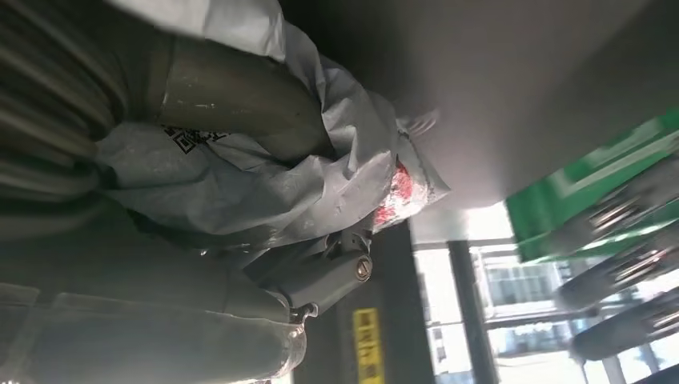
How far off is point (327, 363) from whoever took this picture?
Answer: 33.5 cm
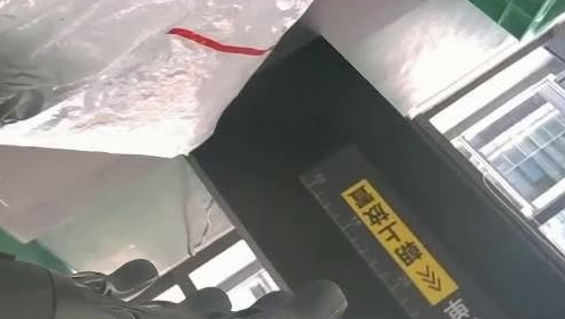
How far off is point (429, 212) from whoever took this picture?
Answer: 34.6 cm
